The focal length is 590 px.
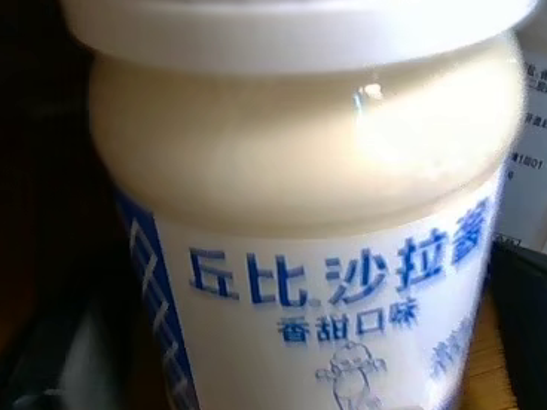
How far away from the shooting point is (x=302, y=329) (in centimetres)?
7.3

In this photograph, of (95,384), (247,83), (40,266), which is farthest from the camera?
(40,266)

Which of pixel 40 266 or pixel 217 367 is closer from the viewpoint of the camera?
pixel 217 367

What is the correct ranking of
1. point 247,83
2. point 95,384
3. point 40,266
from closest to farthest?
point 247,83 < point 95,384 < point 40,266

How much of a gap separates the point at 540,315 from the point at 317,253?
0.139 feet

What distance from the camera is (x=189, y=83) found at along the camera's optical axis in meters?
0.06

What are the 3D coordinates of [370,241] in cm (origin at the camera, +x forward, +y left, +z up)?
(6.5, -1.1, -0.4)

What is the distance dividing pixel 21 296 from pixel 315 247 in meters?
0.12

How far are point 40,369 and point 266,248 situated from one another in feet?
0.11

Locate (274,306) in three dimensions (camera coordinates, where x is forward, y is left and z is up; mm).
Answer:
(71, 0, -13)

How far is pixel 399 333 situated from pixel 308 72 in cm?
3.8

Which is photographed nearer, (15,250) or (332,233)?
(332,233)

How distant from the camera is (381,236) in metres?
0.07

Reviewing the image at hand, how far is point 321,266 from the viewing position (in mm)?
67

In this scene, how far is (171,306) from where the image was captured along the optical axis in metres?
0.08

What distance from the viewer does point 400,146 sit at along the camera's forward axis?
0.06m

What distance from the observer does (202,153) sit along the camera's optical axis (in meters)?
0.06

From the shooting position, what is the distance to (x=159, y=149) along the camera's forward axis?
0.06m

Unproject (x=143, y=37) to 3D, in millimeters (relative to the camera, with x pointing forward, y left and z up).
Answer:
(59, 13, 17)

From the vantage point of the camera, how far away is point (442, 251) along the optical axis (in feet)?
0.23

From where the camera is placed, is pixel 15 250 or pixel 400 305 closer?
pixel 400 305

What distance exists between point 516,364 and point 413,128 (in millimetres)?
53
